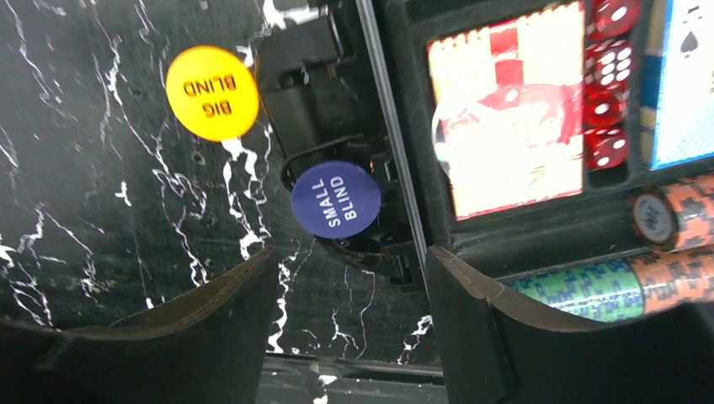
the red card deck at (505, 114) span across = 6.7 centimeters.
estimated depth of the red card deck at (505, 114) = 16.5 centimeters.
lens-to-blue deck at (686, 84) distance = 16.6 centimeters.
